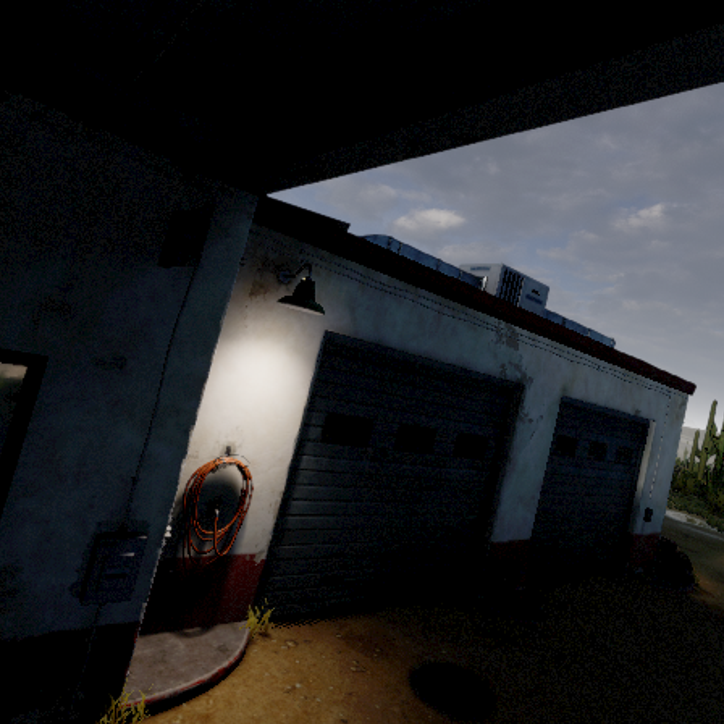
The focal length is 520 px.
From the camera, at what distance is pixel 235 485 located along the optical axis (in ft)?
17.3

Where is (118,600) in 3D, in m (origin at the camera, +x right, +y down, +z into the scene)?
(-1.62, 1.60, 3.81)

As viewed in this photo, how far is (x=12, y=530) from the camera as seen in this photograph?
11.5ft

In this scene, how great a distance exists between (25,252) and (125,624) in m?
2.62

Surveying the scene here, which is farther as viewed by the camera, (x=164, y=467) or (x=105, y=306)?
(x=164, y=467)

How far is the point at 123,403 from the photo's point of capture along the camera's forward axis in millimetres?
3741

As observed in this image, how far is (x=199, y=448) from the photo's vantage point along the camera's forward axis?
5.02m

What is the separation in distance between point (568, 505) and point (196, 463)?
6.77m

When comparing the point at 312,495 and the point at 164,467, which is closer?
the point at 164,467

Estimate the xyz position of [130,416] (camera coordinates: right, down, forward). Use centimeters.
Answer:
(-156, 36, 378)

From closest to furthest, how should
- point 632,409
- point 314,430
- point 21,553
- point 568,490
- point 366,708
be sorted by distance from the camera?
point 21,553, point 366,708, point 314,430, point 568,490, point 632,409

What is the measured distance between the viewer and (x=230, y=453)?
519 cm

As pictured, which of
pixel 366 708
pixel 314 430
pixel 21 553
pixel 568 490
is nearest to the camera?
pixel 21 553

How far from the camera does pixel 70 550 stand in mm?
3709

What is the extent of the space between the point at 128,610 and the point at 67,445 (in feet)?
4.27

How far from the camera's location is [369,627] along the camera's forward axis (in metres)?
6.24

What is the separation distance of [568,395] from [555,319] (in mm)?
2112

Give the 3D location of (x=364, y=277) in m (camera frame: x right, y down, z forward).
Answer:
(0.05, -0.95, 5.73)

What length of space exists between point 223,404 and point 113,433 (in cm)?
140

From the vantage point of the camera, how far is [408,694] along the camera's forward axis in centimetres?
517

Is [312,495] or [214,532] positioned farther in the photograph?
[312,495]

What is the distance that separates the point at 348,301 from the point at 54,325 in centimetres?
287

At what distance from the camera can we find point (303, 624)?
604 centimetres
